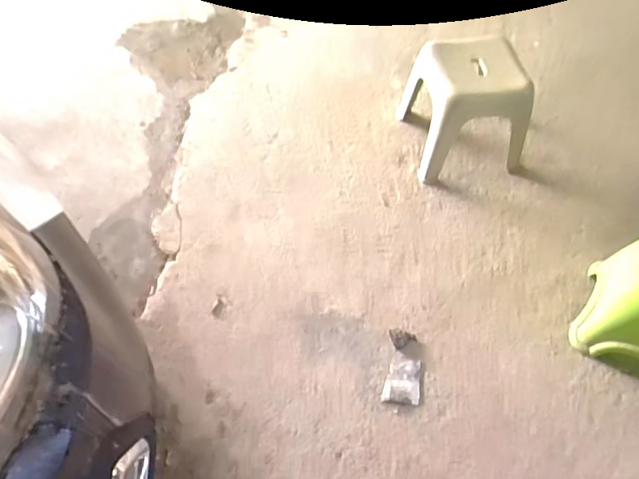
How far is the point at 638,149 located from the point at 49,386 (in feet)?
5.439

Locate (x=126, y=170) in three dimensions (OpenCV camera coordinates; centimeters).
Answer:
(-60.6, -21.7, 172.7)

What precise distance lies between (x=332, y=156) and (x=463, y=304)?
0.621 m

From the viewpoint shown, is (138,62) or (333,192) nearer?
(333,192)

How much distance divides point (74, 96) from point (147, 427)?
1442 millimetres

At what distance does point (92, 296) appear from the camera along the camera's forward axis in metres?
0.777

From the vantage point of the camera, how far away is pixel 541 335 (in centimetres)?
136.9

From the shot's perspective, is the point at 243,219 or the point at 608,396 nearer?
the point at 608,396

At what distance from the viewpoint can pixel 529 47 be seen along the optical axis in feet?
6.510

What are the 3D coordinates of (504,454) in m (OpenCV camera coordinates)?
(0.413, 0.480, 1.190)

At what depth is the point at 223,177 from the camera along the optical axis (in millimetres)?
1659

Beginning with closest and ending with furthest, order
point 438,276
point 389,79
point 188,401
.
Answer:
1. point 188,401
2. point 438,276
3. point 389,79

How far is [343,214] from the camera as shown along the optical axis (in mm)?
1573

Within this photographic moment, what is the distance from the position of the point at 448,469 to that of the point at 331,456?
0.260 meters

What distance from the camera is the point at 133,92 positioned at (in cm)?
194.6

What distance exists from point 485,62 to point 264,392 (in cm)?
106.4

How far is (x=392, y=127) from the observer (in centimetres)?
178.9

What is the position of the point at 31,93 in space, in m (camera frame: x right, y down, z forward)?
(-0.978, -0.496, 1.885)

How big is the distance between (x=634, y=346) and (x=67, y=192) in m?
1.606

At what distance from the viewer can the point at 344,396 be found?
1280 millimetres

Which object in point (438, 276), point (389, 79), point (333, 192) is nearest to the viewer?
point (438, 276)

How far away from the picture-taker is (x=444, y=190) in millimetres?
1627

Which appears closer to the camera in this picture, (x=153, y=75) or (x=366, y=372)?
(x=366, y=372)
